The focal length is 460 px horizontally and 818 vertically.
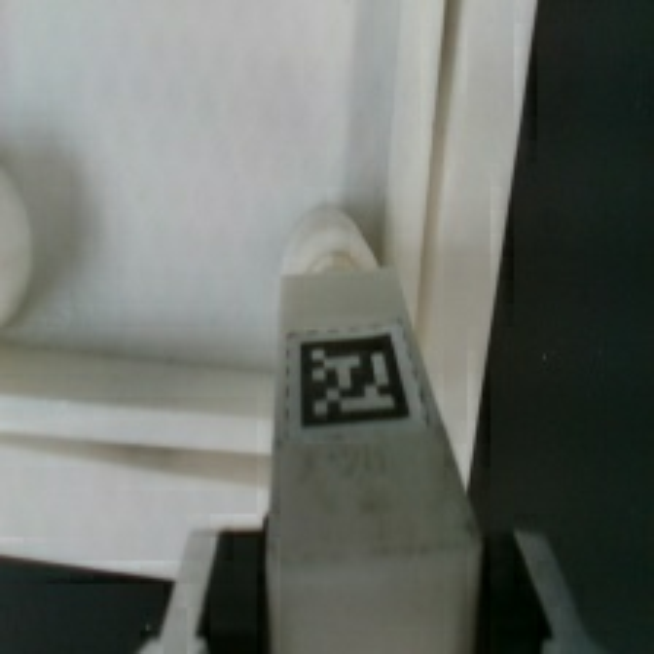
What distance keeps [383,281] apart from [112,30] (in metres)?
0.103

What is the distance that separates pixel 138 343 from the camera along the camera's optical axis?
164mm

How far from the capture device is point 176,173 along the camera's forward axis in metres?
0.157

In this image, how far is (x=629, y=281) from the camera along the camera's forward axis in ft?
0.607

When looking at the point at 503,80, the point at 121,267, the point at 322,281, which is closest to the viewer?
the point at 322,281

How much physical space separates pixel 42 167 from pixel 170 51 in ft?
0.156

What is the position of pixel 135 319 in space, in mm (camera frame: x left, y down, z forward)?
(69, 0, 163)

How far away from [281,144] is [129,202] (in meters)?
0.053

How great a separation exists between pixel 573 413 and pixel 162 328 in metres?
0.163

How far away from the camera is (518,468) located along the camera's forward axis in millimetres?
191

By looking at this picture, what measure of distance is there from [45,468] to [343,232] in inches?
3.89

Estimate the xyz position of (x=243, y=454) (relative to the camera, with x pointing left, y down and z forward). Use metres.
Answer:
(0.028, 0.024, 0.148)

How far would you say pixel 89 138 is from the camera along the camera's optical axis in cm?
15.3

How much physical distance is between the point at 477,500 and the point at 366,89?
10.4 cm

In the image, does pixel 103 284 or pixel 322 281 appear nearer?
pixel 322 281

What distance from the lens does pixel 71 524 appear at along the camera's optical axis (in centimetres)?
14.2

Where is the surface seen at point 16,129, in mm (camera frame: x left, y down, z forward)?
(102, -35, 150)

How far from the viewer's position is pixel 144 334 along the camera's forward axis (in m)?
0.164

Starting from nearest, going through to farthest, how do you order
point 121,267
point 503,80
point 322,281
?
point 322,281 < point 503,80 < point 121,267

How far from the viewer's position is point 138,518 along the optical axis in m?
0.144

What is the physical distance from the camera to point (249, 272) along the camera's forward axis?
165mm

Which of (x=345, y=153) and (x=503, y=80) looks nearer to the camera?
(x=503, y=80)
